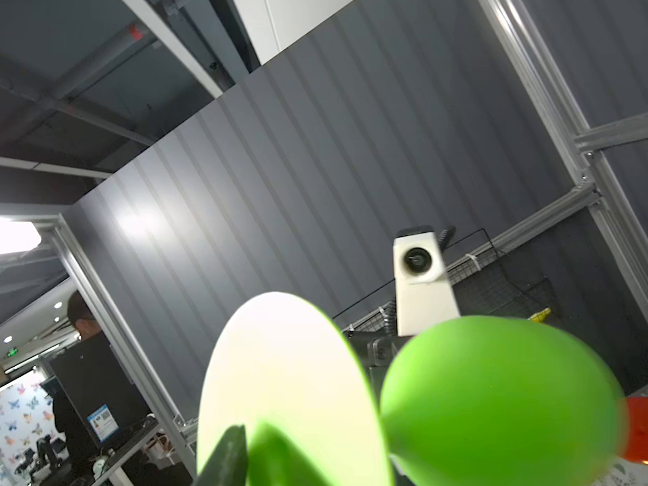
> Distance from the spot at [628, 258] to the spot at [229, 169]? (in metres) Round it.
0.85 m.
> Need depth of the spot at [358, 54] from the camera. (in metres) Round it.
0.74 m.
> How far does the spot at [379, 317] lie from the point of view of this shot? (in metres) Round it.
0.77 m.
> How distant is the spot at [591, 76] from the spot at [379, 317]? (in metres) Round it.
0.56 m.
